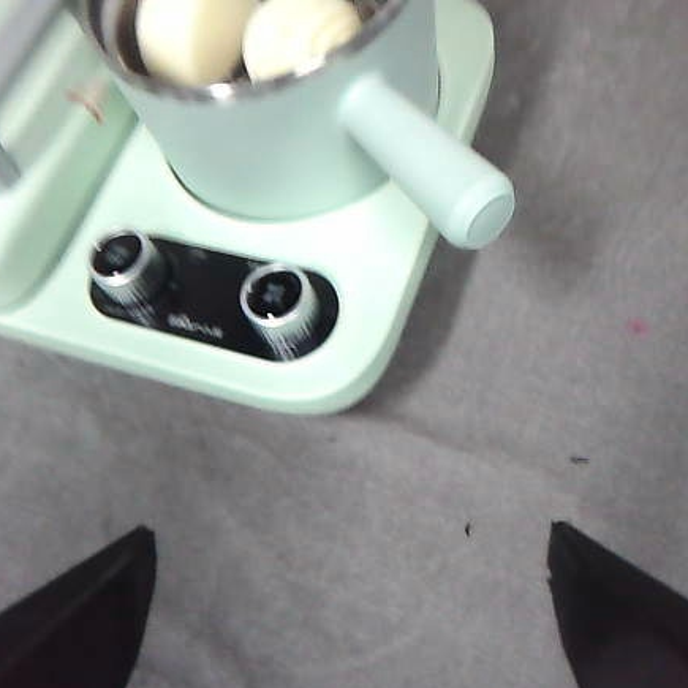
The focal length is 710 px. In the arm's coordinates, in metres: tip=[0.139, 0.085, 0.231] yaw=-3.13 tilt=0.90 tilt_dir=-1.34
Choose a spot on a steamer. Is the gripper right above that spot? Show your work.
Steamer: at (291, 135)
Spot straight below the gripper: (477, 681)
Offset right in the picture ≈ -0.051 m
Offset up in the picture ≈ 0.204 m
Picture right, in the arm's axes = (cos(yaw), sin(yaw)) = (cos(-3.13), sin(-3.13)) = (-1.000, -0.012)
Picture up, in the arm's axes = (-sin(yaw), cos(yaw)) = (0.012, -1.000)
Move = offset right * picture right + offset up * picture up = -0.051 * (-1.000, -0.012) + 0.204 * (0.012, -1.000) = (0.053, -0.203) m
Target = tip + move = (0.139, 0.085) + (0.053, -0.203) = (0.192, -0.118) m
Length of the move = sqrt(0.053^2 + (-0.203)^2) = 0.210 m
Lined up (within 0.02 m)? 0.210 >= 0.02, so no
